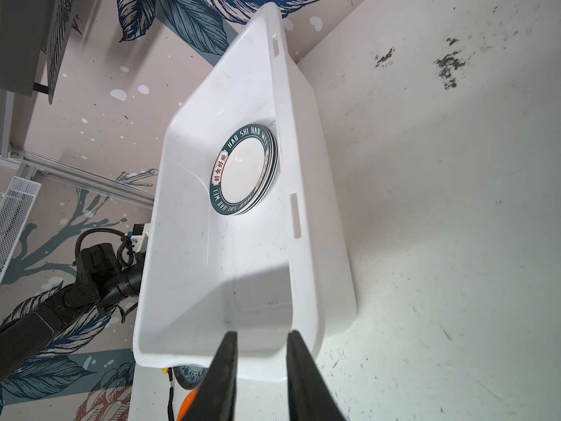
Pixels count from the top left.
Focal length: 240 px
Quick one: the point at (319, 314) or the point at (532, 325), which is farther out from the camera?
The point at (532, 325) lies farther out.
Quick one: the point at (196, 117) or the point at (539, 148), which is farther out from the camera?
The point at (196, 117) lies farther out.
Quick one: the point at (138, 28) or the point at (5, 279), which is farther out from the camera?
The point at (5, 279) lies farther out.
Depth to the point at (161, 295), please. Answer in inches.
That's 14.6 inches.
